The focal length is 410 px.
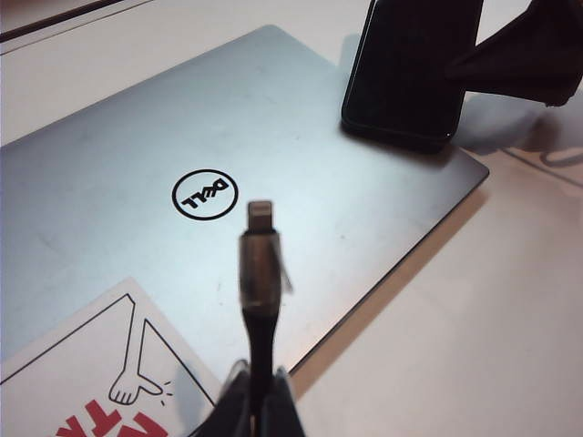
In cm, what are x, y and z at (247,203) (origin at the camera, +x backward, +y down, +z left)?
(-25.1, -1.0, 3.2)

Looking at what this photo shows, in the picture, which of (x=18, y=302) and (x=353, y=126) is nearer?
(x=18, y=302)

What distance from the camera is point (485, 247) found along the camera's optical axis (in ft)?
0.905

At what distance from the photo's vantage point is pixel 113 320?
0.682 ft

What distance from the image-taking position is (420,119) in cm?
29.2

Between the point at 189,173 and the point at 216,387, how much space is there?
13.3 centimetres

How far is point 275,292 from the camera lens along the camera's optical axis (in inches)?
3.65

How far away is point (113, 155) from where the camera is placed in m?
0.269

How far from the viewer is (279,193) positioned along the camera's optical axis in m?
0.263

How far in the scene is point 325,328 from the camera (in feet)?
0.708

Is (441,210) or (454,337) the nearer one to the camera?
(454,337)

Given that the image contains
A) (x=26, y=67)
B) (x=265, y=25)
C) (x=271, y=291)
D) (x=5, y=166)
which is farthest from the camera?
(x=265, y=25)

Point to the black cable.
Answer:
(260, 319)

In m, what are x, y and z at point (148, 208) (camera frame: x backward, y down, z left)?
(-0.248, -0.006, 0.090)

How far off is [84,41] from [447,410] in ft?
1.306

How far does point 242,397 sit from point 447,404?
0.170 m

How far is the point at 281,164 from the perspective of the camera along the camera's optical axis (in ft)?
0.910

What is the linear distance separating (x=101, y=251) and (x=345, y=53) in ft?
0.916

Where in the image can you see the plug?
(260, 218)
